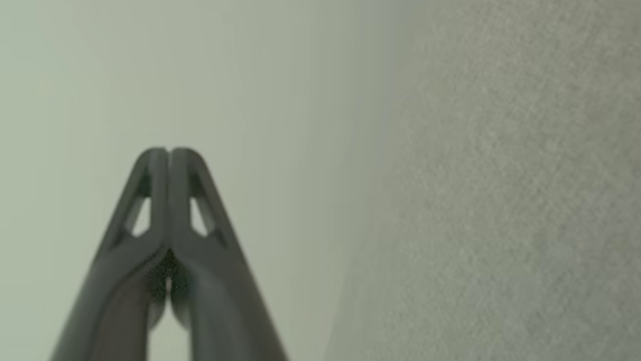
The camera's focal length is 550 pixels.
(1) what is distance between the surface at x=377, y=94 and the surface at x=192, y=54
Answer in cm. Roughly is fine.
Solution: 25
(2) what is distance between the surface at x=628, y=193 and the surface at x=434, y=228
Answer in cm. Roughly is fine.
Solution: 15
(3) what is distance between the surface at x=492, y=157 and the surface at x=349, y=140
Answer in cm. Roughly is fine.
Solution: 53
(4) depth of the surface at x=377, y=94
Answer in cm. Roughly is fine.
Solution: 77
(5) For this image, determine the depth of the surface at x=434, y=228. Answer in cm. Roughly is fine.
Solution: 36
